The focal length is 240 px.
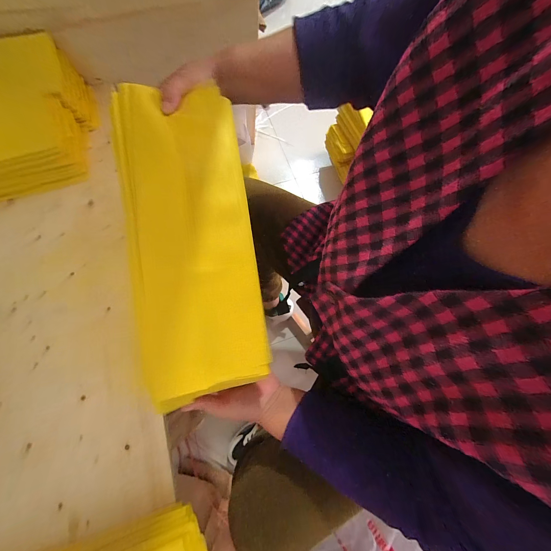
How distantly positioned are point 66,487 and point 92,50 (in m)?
0.82

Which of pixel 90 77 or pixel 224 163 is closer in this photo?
pixel 224 163

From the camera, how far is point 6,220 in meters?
0.46

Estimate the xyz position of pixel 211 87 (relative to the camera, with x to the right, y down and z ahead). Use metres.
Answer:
(-0.083, -0.244, 0.306)

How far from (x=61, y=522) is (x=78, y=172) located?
0.58m

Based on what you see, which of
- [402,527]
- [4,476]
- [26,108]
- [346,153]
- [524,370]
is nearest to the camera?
[524,370]

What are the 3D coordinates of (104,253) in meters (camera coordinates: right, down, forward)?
(-0.321, -0.042, 0.444)

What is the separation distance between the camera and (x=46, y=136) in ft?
1.34

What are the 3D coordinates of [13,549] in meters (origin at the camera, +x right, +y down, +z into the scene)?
(-0.361, 0.377, 0.325)

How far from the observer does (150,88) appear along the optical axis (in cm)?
28.6

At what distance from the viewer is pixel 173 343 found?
0.26 m

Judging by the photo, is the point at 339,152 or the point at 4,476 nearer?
the point at 4,476

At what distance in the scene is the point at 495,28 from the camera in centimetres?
13.8

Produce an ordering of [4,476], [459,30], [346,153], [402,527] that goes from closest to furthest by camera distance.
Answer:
[459,30], [402,527], [4,476], [346,153]

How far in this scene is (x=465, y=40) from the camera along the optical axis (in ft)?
0.48

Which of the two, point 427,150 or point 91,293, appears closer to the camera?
point 427,150

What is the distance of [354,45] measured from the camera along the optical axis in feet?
1.04

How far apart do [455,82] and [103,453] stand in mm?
578

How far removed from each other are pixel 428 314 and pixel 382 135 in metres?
0.15

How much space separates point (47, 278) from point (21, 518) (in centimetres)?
35.7

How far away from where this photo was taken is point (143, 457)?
34.9 cm

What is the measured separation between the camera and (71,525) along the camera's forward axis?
1.075 feet

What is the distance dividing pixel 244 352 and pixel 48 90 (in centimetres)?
59.8
